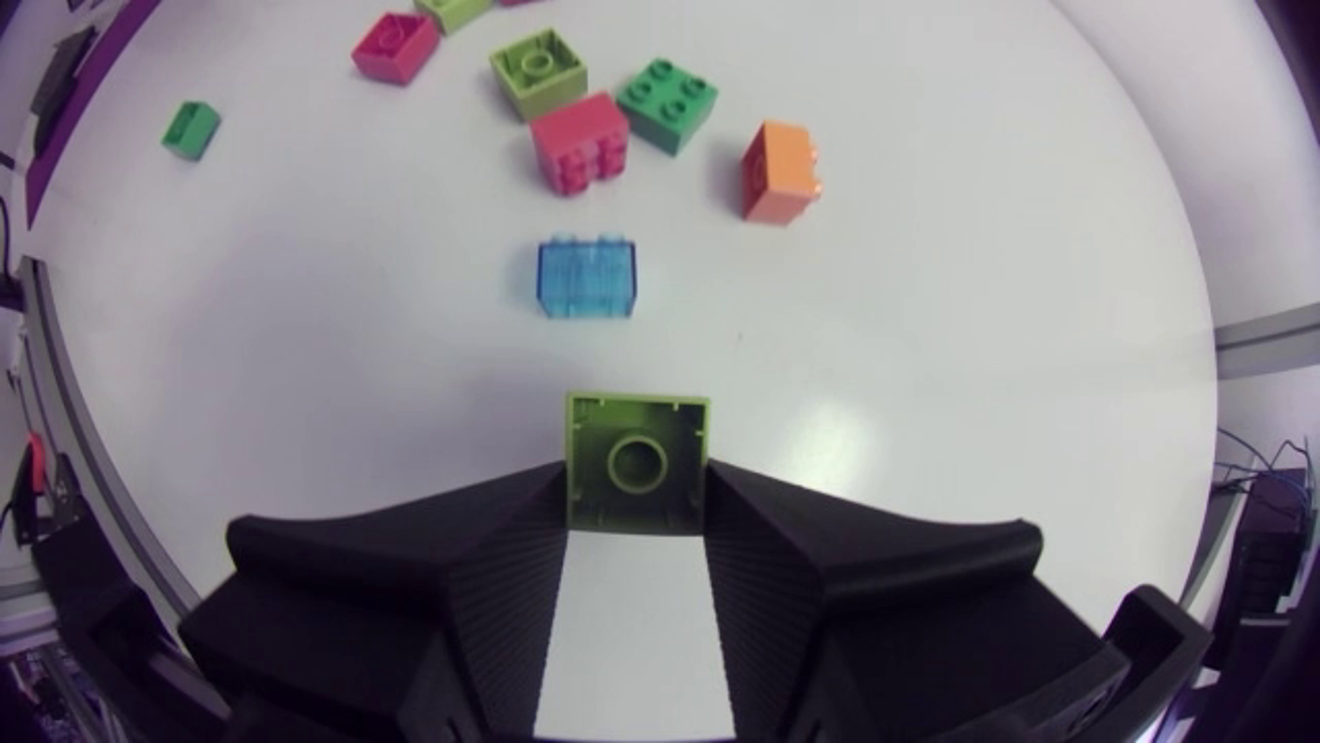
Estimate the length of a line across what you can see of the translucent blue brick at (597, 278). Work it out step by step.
Actual size ≈ 3.2 cm
Opposite edges: (537, 278), (636, 278)
Size in pixels = 636 - 537 = 99 px
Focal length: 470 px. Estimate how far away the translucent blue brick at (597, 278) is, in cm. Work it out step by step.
Depth = focal length * actual size / size in pixels = 470 * 3.2 / 99 = 15.2 cm
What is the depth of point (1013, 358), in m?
0.19
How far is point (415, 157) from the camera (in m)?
0.18
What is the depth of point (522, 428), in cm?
16.8
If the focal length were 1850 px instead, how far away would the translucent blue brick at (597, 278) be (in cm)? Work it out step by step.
Depth = focal length * actual size / size in pixels = 1850 * 3.2 / 99 = 59.8 cm
